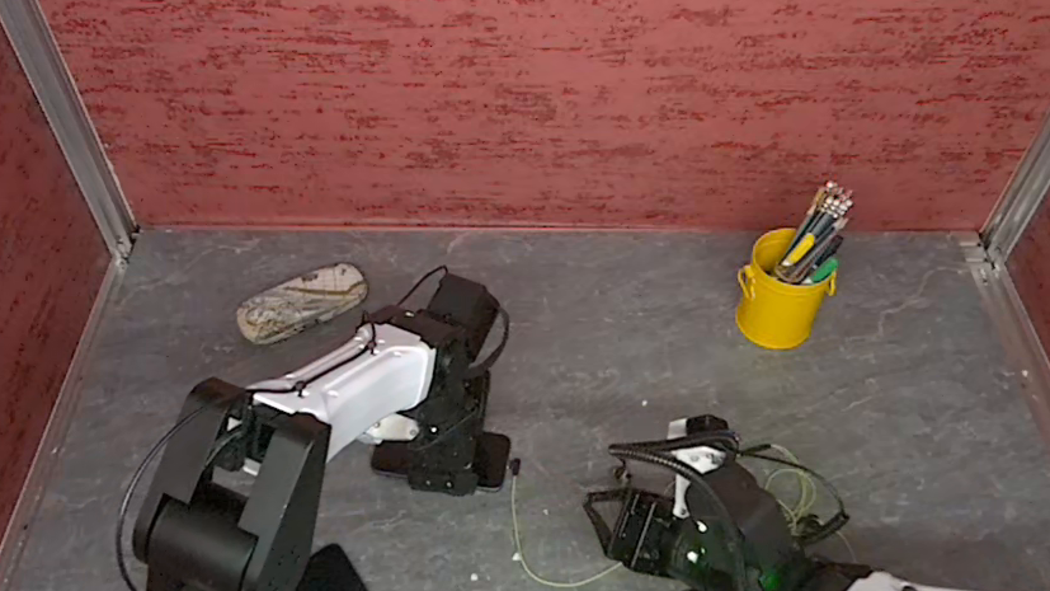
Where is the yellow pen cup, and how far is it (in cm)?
(777, 313), 109.5 cm
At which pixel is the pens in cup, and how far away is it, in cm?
(813, 253), 104.7 cm
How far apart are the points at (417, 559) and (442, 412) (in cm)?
19.1
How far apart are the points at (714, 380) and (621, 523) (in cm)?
34.2
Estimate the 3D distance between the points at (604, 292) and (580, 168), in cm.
16.3
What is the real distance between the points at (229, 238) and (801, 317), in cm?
74.7
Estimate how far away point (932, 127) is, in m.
1.139
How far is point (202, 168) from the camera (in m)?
1.195
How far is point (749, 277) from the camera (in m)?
1.071
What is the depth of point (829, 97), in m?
1.100
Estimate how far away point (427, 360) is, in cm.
72.7
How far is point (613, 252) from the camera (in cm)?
122.6
